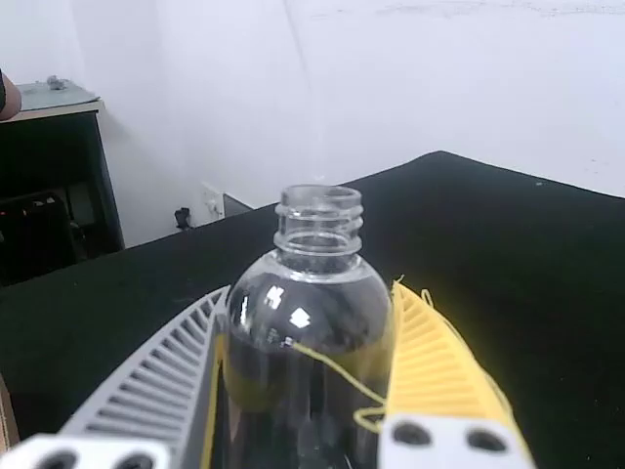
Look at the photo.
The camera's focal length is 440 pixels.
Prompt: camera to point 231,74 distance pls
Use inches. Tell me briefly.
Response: Point 231,74 appears at a camera distance of 44.7 inches.

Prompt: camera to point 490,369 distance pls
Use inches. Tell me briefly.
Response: Point 490,369 appears at a camera distance of 14.1 inches.

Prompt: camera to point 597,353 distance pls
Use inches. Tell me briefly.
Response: Point 597,353 appears at a camera distance of 14.4 inches.

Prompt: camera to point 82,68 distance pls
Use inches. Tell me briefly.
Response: Point 82,68 appears at a camera distance of 56.0 inches.

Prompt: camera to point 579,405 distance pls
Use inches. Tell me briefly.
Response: Point 579,405 appears at a camera distance of 12.4 inches.

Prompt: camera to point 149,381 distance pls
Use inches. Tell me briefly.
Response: Point 149,381 appears at a camera distance of 3.6 inches.

